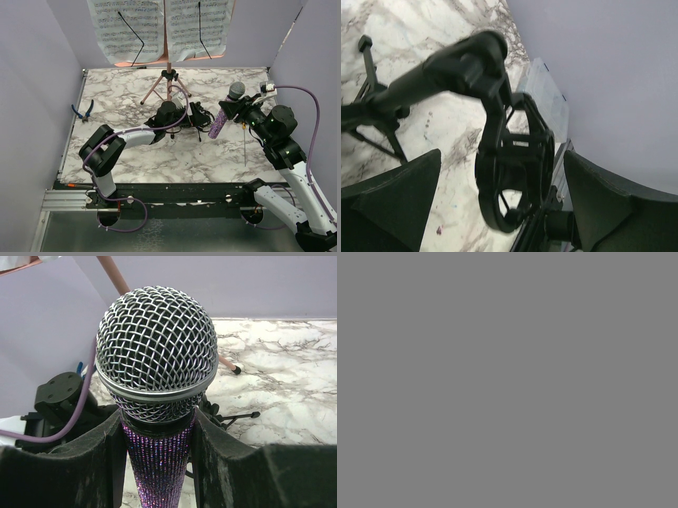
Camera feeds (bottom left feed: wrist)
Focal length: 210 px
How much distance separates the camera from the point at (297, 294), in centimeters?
55.9 cm.
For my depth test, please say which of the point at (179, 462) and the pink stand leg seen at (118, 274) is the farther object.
The pink stand leg seen at (118, 274).
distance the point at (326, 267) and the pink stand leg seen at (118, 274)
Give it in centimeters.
49.2 cm.
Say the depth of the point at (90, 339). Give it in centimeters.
91.7 cm.
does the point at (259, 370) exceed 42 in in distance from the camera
No.
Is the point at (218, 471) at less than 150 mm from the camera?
Yes.
